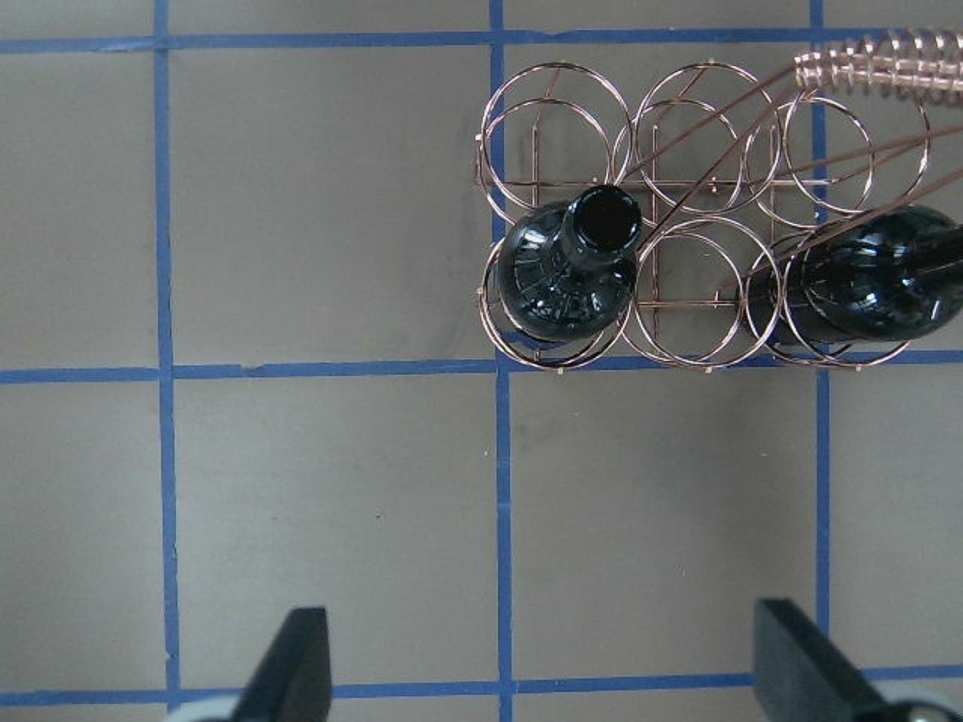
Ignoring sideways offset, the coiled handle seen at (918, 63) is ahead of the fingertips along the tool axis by 4.0 cm.
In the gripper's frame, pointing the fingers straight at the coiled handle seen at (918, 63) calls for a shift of 10.6 cm to the right and 13.7 cm up.
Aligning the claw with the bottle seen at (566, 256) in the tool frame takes 2.1 cm to the right and 9.0 cm up.
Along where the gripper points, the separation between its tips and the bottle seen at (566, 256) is 13.4 cm.
